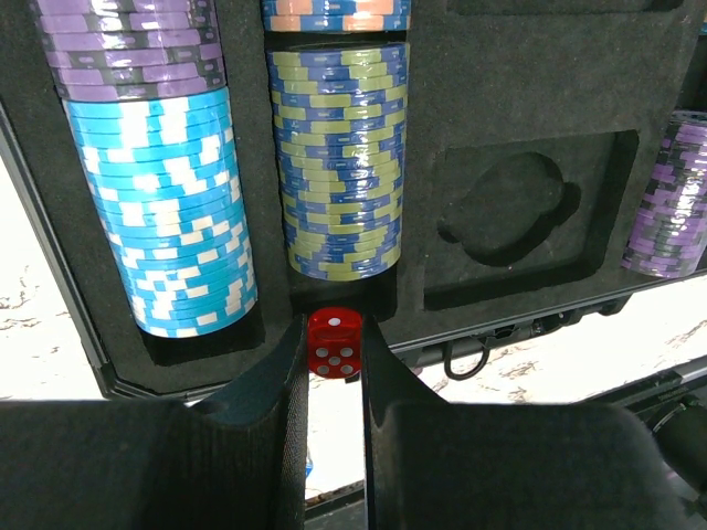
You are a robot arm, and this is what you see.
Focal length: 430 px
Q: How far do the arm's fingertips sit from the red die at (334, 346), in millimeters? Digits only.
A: 14
